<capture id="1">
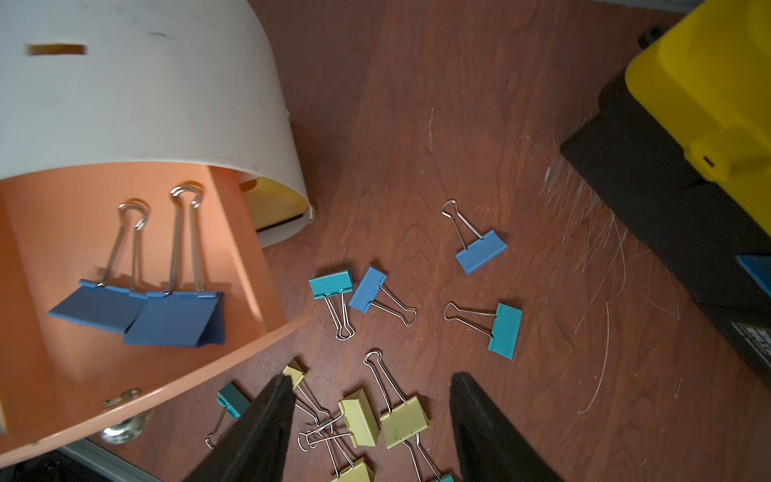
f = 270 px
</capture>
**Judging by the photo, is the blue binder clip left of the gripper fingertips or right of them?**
left

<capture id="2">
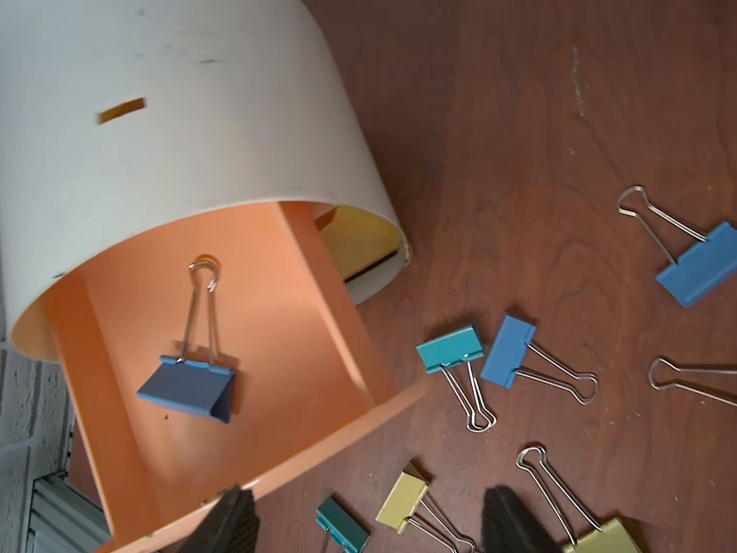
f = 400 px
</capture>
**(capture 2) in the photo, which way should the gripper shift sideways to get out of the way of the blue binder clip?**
left

